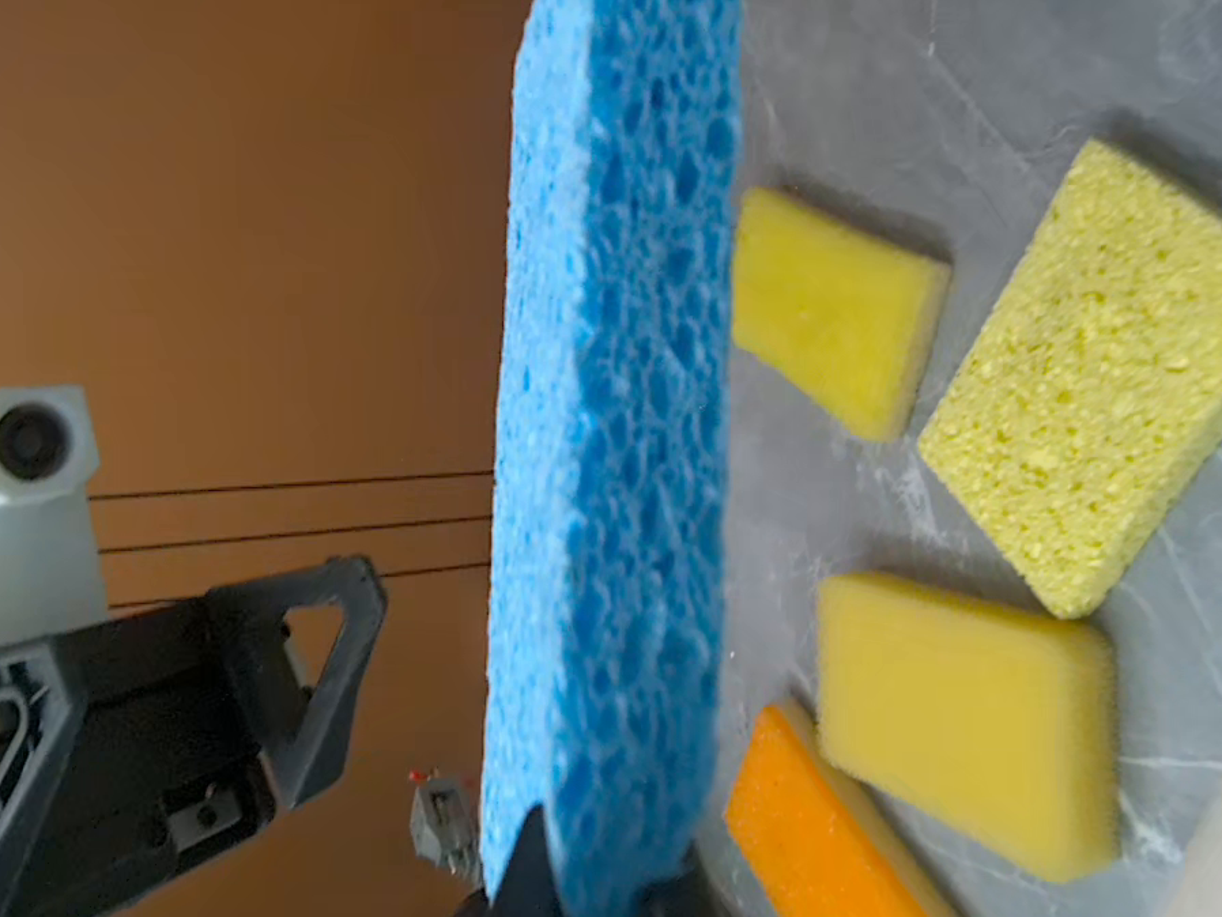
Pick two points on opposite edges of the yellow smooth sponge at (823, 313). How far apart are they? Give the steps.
Physical span ≈ 6.7 cm
Edge pixels: (794, 383), (859, 232)
Span in pixels = √((859 - 794)² + (383 - 232)²) = 164 px
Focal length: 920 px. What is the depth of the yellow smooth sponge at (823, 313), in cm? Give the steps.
Depth = focal length × physical span / span in pixels = 920 × 6.7 / 164 = 37.6 cm
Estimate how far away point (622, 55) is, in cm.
8.2
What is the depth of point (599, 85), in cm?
8.2
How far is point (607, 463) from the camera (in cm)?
7.8
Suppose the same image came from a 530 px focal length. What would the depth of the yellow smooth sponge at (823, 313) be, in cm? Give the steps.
Depth = focal length × physical span / span in pixels = 530 × 6.7 / 164 = 21.7 cm
